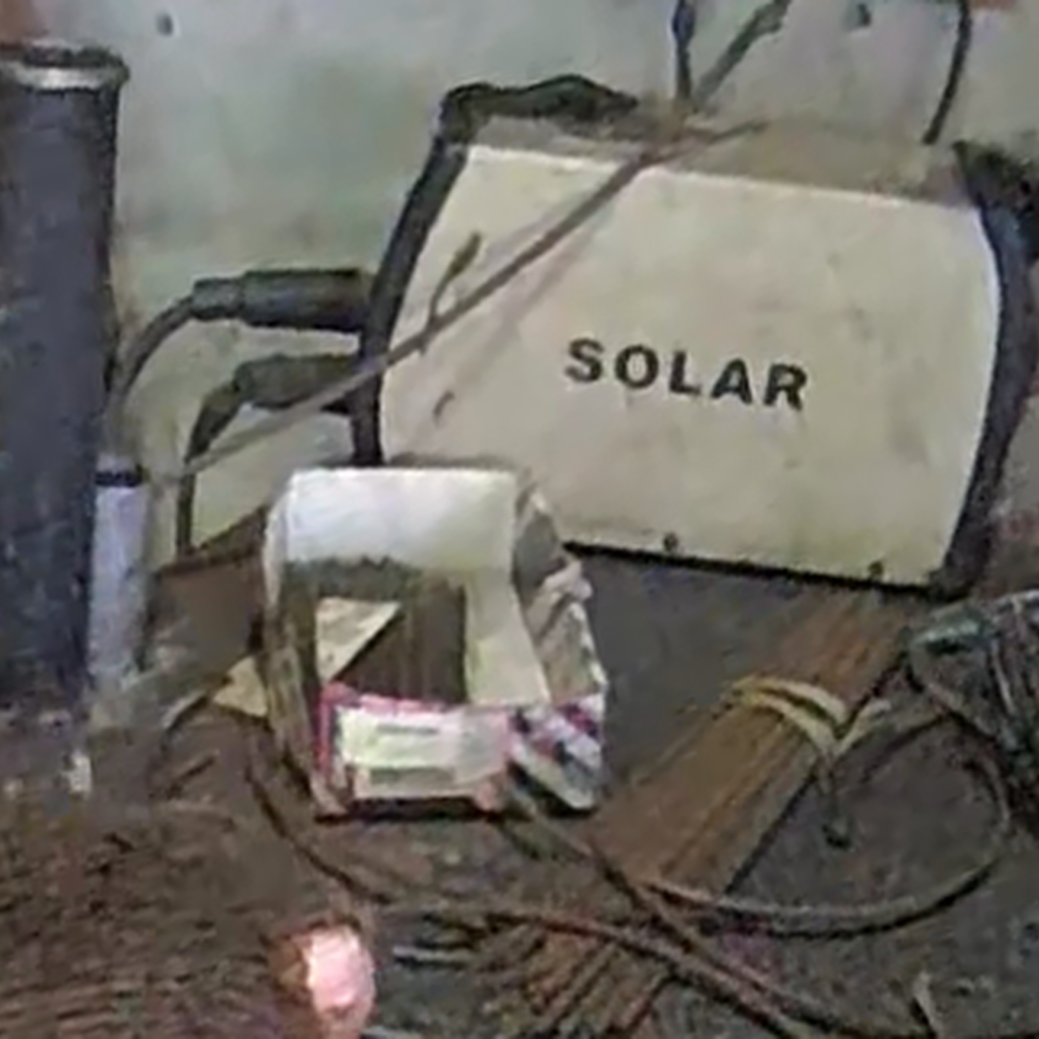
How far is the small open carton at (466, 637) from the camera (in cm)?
92.9
